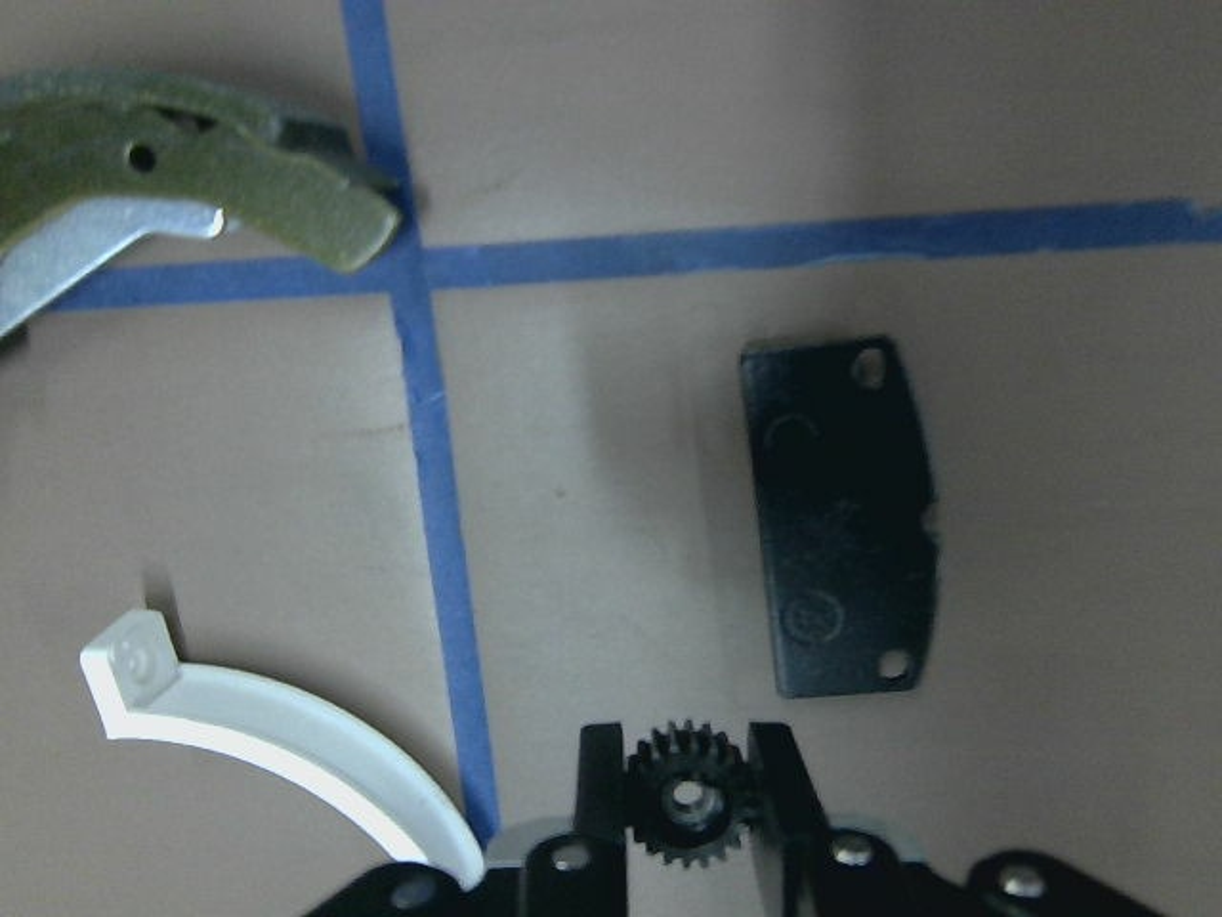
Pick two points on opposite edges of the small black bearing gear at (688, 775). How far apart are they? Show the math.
Actual size ≈ 2.1 cm
Edges: (684, 725), (696, 860)
Apparent size = √((696 - 684)² + (860 - 725)²) = 136 px
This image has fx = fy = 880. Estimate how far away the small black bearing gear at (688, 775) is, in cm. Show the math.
Distance = focal length × actual size / apparent size = 880 × 2.1 / 136 = 13.6 cm
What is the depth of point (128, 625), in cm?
22.2
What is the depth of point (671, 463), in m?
0.205
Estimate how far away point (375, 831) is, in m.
0.222
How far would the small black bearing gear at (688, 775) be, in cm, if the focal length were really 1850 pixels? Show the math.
Distance = focal length × actual size / apparent size = 1850 × 2.1 / 136 = 28.6 cm
